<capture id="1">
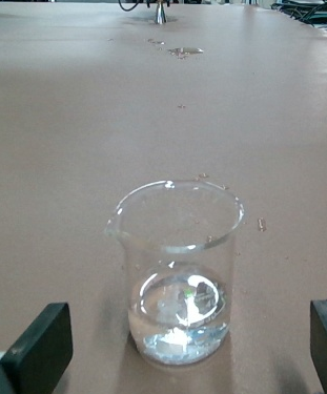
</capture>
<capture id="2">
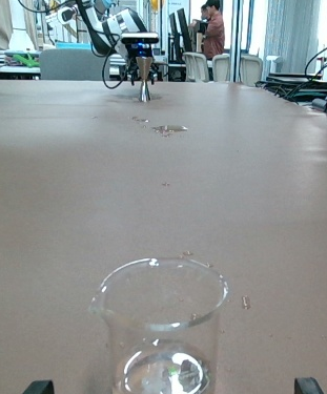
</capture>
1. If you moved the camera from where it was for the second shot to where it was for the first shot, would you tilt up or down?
Down.
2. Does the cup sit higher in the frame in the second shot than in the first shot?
No.
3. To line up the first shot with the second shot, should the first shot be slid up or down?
Down.
